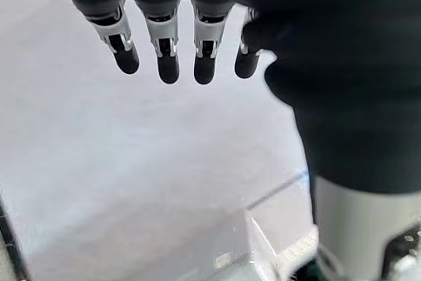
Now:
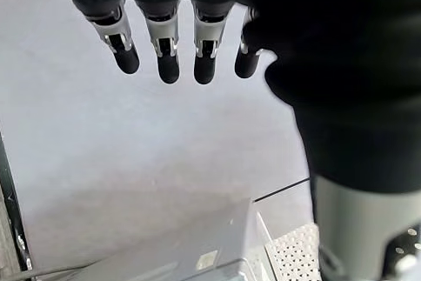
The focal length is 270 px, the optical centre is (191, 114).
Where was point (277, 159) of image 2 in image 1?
[262, 168]
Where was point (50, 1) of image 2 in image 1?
[32, 49]
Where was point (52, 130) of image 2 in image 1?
[48, 171]
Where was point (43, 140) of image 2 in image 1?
[40, 182]
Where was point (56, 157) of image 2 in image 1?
[54, 197]
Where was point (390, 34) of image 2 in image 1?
on the gripper
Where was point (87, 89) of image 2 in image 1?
[78, 127]
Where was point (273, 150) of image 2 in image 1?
[257, 161]
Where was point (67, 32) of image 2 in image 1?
[52, 76]
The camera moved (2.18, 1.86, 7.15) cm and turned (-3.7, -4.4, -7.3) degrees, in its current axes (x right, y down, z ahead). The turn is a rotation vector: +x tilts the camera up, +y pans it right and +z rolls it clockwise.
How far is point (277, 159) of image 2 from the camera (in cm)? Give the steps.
In image 1: (262, 168)
Lens distortion: small
Corrected for the turn = (262, 168) rotated by (3.7, 4.4, 7.3) degrees = (277, 161)
Shift in y = 161 - 159 = 2 px, too small to triangulate
Depth by eye ≈ 71.7 cm
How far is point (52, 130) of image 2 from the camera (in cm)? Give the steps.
In image 1: (48, 171)
Lens distortion: small
Corrected for the turn = (48, 171) rotated by (3.7, 4.4, 7.3) degrees = (70, 135)
Shift in x = 70 - 52 = 18 px
Pixels from centre = 70 - 191 = -121 px
Depth = (focal length × move right - pixels from centre × move ahead) / shift = (270 × 2.18 - (-121) × 7.15) / 18 = (588.6 - (-865.15)) / 18 = 1453.75 / 18 = 80.8 cm
